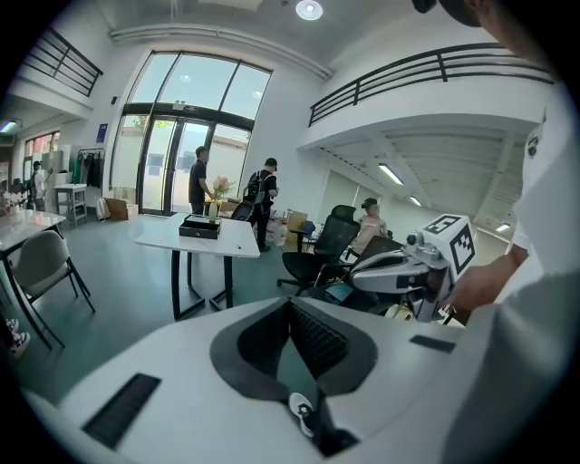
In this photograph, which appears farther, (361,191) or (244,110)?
(361,191)

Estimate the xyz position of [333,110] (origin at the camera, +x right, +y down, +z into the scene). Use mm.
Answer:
(946, -2604, 2285)

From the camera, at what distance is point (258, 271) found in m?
1.889

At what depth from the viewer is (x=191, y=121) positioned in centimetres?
231.4

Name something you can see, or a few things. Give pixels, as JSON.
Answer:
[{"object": "box", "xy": [200, 227]}]

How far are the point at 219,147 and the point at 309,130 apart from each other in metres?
2.254

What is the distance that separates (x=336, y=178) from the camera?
416.7 cm

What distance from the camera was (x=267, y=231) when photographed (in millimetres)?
3127

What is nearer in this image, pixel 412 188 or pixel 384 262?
pixel 384 262

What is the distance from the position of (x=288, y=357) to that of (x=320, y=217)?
155.23 inches

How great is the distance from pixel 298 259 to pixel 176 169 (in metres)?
3.515

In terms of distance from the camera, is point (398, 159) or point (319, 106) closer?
point (398, 159)

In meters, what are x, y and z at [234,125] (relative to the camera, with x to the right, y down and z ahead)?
(-1.359, -2.601, 2.726)

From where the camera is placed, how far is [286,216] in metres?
3.592

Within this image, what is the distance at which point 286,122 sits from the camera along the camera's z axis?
2.995 metres

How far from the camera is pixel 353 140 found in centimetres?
250.6

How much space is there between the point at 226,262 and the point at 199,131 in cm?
354.2

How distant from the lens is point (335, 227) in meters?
1.517
